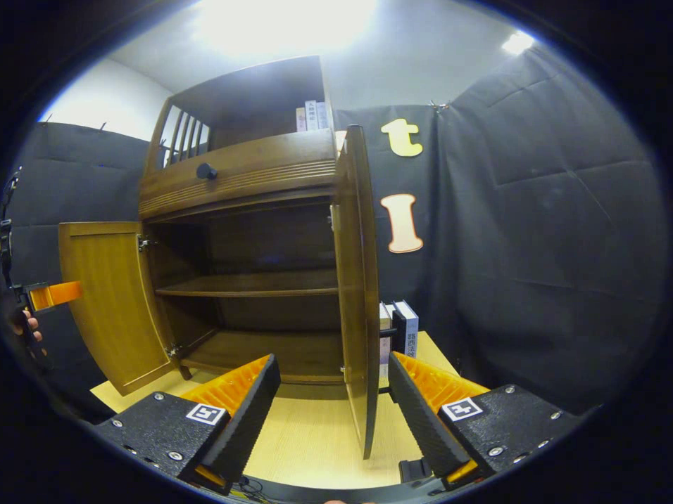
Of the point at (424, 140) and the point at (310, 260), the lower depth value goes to the point at (310, 260).
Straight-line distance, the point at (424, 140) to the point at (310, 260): 36.0 inches.
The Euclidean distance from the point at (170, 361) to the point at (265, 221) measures 24.5 inches.
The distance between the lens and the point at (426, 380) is 4.0 inches.
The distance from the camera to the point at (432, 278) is 40.1 inches.
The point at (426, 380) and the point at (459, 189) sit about 40.2 inches from each other.
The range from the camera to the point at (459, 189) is 34.8 inches.
